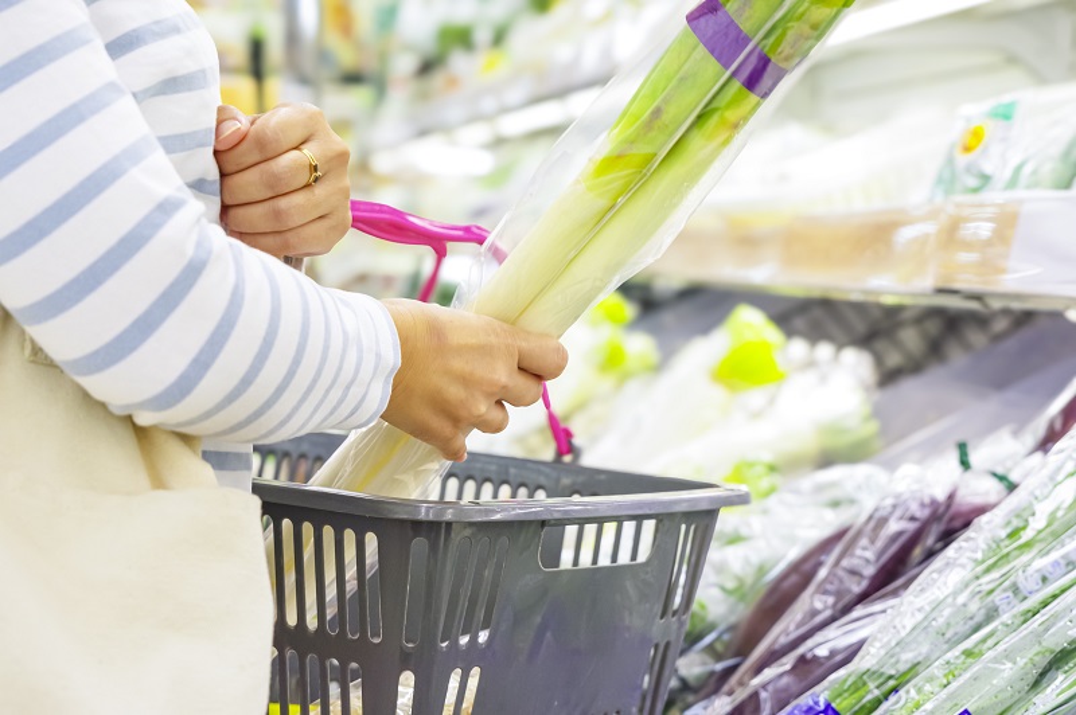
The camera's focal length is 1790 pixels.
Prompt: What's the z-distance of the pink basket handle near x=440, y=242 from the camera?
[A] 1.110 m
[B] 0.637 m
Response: [A]

